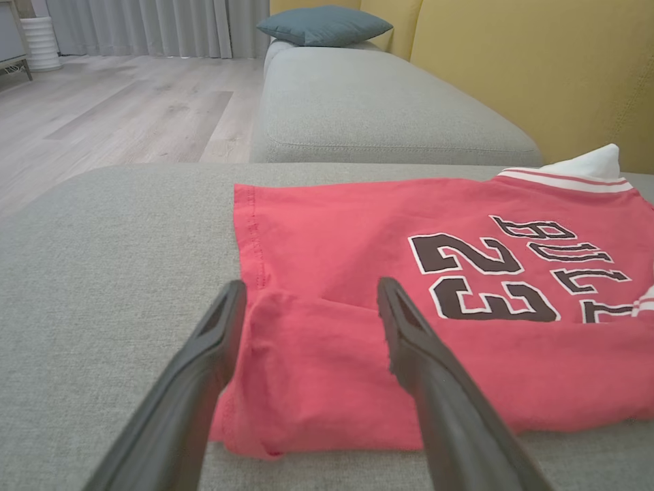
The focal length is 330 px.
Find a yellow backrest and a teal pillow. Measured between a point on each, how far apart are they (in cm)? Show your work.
Yellow backrest: at (611, 70), depth ≈ 52.7 cm
Teal pillow: at (332, 26), depth ≈ 144.0 cm
Difference in the image plane ≈ 82.0 cm
Depth difference = 144.0 − 52.7 = 91.3 cm
Total distance = √(difference in the image plane² + depth difference²) = √(82.0² + 91.3²) = 122.7 cm
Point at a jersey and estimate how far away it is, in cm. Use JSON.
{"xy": [574, 287], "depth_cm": 22.8}
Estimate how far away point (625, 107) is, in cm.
52.3
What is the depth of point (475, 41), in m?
0.925
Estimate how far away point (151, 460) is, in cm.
5.5
